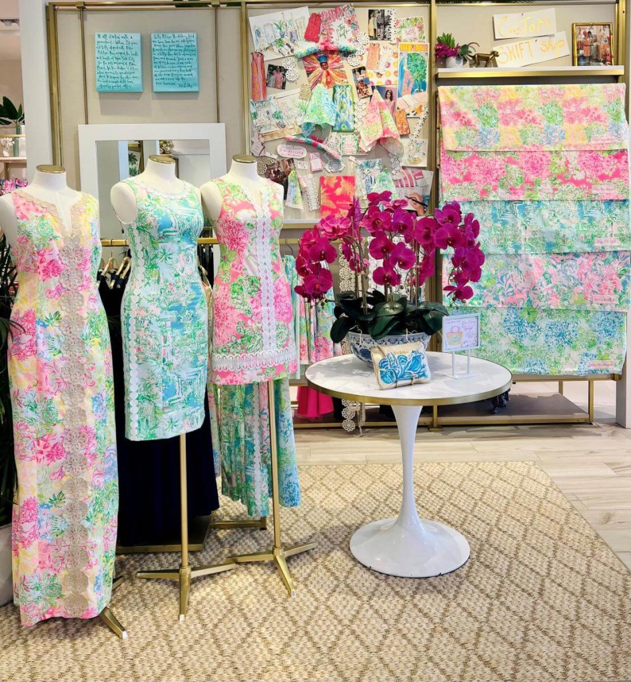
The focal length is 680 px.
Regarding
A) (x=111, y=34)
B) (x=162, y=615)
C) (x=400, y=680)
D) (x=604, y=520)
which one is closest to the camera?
(x=400, y=680)

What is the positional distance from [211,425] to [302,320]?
126cm

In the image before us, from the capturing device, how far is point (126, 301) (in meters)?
2.05

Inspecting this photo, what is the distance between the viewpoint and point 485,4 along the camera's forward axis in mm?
3748

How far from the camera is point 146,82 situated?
375 cm

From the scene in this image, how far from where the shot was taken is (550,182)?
12.2ft

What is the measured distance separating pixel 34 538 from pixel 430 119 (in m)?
2.98

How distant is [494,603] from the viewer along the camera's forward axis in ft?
7.09

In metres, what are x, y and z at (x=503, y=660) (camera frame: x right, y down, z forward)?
(0.52, 0.88, 1.88)

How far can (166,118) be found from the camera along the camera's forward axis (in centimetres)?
378

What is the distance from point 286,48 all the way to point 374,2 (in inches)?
21.3

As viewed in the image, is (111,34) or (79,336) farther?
(111,34)

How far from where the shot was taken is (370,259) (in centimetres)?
379

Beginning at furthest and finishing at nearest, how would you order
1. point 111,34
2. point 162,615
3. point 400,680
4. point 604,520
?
point 111,34
point 604,520
point 162,615
point 400,680

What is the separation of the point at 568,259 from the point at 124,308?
265 centimetres

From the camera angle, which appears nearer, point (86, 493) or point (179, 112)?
point (86, 493)

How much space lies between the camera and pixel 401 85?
3.80m

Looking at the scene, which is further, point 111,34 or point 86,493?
point 111,34

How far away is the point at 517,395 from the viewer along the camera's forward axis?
4.47m

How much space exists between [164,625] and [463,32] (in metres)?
3.36

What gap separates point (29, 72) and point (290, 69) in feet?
4.60

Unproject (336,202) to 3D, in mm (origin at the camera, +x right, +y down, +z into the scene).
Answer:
(117, -783, 3863)

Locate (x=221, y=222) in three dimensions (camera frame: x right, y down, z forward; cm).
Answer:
(-31, -39, 221)
